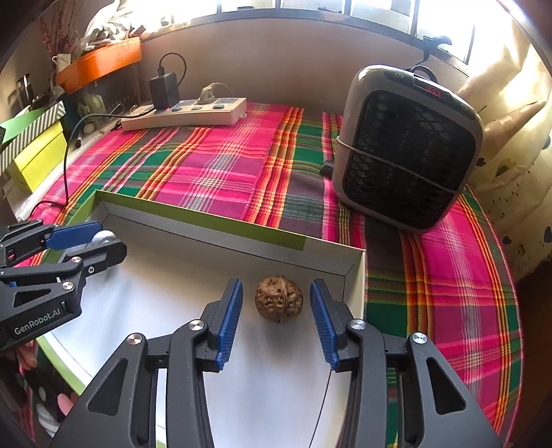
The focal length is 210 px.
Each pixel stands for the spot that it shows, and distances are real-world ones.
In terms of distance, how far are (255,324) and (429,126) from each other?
0.177m

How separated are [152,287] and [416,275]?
21.3 cm

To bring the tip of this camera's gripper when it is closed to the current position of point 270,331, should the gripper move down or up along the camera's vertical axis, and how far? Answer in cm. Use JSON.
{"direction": "down", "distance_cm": 2.6}

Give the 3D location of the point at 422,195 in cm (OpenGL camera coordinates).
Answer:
(11.8, 2.8, -13.7)

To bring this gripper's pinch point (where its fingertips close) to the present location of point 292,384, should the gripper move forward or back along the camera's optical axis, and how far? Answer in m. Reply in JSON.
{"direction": "back", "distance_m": 0.027}

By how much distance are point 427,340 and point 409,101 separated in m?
0.139

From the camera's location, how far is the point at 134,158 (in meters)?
0.246

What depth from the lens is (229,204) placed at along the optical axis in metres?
0.190

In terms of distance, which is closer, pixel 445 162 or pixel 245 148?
pixel 445 162

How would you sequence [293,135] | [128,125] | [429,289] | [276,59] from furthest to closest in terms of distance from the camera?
[276,59]
[128,125]
[293,135]
[429,289]

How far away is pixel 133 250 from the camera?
0.152 metres

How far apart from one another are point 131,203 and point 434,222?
0.844 feet

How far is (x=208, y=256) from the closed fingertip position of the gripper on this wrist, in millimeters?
58

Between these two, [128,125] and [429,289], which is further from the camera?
[128,125]

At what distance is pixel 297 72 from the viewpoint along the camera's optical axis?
347 millimetres

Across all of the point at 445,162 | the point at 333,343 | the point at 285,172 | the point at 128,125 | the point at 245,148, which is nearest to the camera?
the point at 333,343

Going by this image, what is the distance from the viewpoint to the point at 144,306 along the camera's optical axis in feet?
0.413

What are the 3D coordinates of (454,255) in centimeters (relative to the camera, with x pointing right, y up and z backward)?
(19.0, -2.6, -16.4)

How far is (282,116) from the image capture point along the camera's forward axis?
0.329 metres

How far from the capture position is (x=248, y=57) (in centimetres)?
34.2

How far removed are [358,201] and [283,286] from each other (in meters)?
0.104

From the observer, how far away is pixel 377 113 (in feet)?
0.389

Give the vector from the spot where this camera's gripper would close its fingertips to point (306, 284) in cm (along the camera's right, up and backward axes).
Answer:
(2.1, 0.0, -1.4)

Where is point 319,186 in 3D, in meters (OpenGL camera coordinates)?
(0.046, 0.046, -0.211)

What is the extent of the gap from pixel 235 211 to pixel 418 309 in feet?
0.579

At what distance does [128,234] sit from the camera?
0.162 m

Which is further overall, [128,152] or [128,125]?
[128,125]
